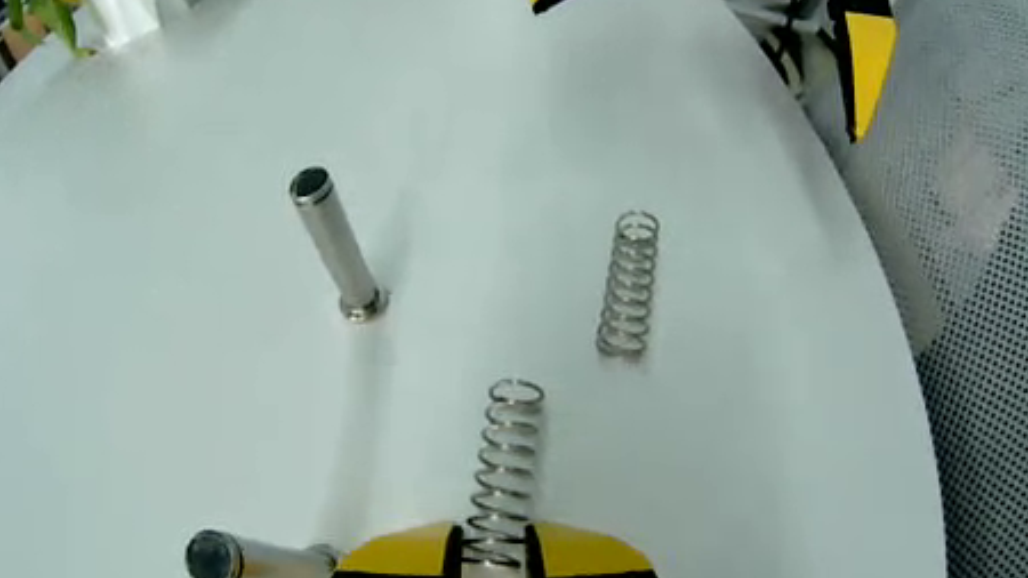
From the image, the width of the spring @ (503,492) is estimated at 1.7 centimetres.
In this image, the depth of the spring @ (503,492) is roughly 12.6 centimetres.
